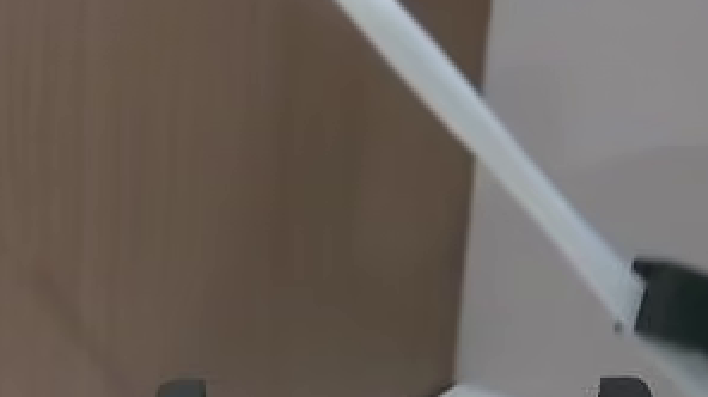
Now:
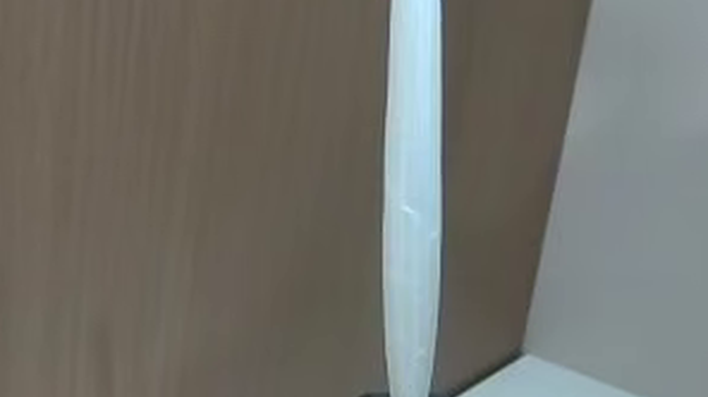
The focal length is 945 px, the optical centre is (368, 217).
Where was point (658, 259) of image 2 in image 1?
[567, 287]
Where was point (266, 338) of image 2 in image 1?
[186, 377]
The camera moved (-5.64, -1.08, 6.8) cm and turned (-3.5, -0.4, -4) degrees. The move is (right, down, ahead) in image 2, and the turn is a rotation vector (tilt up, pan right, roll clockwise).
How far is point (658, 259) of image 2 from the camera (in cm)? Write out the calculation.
Match in image 1: (567, 287)
Lens distortion: small
With the camera's turn undone = (567, 287) rotated by (3.5, 0.4, 4) degrees = (570, 243)
Disparity in x = 570 - 658 = -88 px
Pixels from centre = 570 - 368 = 202 px
Depth = (focal length · move right - pixels from centre · move ahead) / disparity = (945 · (-5.64) - 202 · 6.8) / (-88) = (-5329.8 - 1373.6) / (-88) = -6703.4 / (-88) = 76.2 cm
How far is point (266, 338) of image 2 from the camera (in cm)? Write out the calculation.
Match in image 1: (186, 377)
Lens distortion: small
With the camera's turn undone = (186, 377) rotated by (3.5, 0.4, 4) degrees = (186, 305)
Disparity in x = 186 - 266 = -80 px
Pixels from centre = 186 - 368 = -182 px
Depth = (focal length · move right - pixels from centre · move ahead) / disparity = (945 · (-5.64) - (-182) · 6.8) / (-80) = (-5329.8 - (-1237.6)) / (-80) = -4092.2 / (-80) = 51.2 cm
